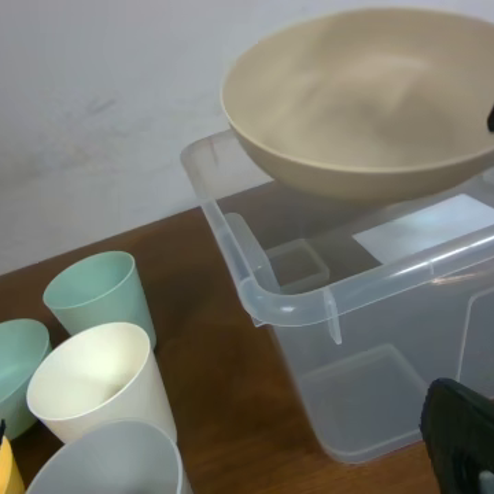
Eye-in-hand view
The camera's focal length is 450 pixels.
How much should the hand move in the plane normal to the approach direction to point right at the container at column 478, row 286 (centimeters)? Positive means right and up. [12.4, -3.6]
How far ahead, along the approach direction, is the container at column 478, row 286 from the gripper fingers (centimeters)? 10.9
